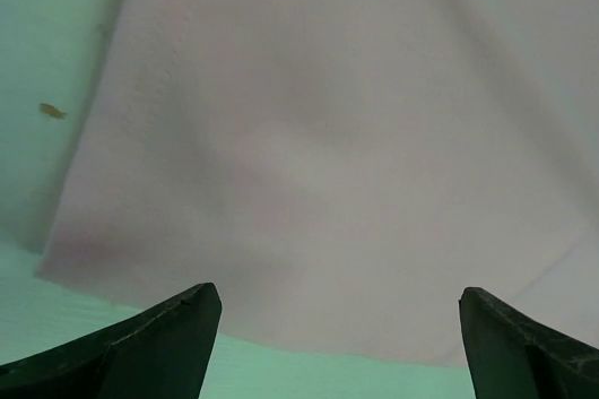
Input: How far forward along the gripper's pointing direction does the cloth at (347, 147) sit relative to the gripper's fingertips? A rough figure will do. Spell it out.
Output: eight centimetres
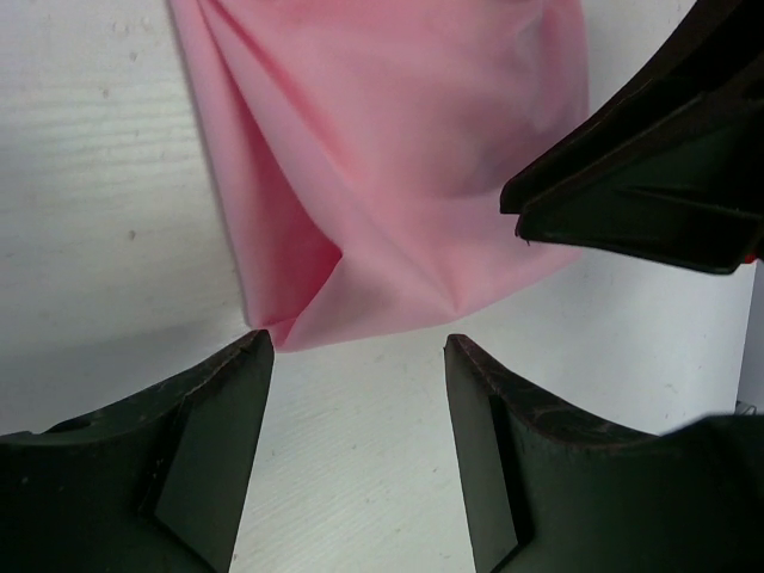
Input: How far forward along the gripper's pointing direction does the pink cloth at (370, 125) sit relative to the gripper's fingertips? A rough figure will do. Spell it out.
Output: eight centimetres
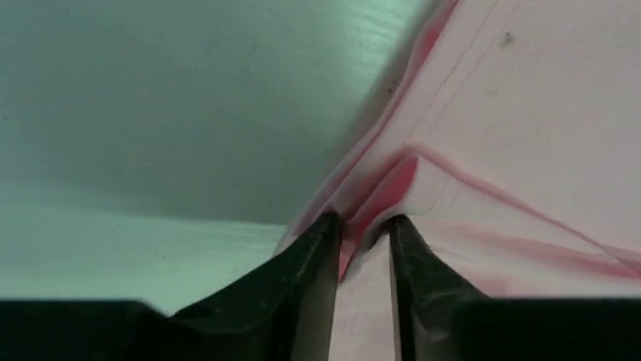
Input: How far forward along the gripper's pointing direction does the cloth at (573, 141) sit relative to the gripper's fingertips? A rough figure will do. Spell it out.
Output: two centimetres
